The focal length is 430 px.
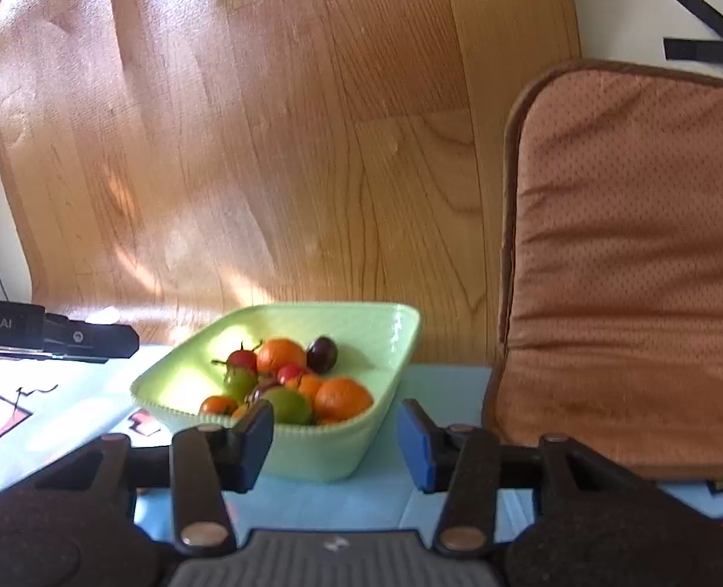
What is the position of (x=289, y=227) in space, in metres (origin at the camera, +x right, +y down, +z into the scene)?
(-0.066, -0.060, 0.393)

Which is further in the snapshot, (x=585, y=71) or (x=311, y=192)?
(x=311, y=192)

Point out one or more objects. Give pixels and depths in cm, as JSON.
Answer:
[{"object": "cushion", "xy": [666, 258], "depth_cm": 28.1}]

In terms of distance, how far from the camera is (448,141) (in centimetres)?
31.6

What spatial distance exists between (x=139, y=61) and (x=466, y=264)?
373mm

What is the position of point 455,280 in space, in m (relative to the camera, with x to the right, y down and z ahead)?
(0.080, -0.012, 0.369)

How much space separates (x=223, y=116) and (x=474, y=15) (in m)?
0.225

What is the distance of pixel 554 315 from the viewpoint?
33.0cm

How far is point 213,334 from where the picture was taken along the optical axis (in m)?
0.354

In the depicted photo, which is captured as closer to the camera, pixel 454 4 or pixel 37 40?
pixel 454 4

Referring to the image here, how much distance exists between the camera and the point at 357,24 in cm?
27.9

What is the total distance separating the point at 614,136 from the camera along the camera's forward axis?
0.260 meters

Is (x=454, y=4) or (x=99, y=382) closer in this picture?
(x=454, y=4)

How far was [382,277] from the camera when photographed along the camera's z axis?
0.388 meters

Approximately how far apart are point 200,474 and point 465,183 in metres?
0.307

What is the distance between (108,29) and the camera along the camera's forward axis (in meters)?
0.347

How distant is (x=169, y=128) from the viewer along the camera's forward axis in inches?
14.83

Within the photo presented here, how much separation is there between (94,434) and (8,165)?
484mm
